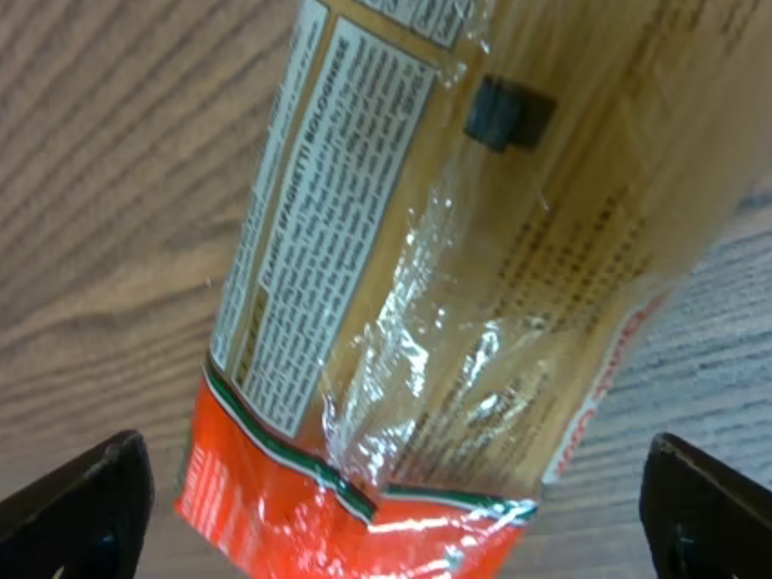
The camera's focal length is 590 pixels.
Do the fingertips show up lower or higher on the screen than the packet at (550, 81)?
lower
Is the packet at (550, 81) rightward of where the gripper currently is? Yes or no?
yes
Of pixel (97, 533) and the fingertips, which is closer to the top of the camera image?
the fingertips
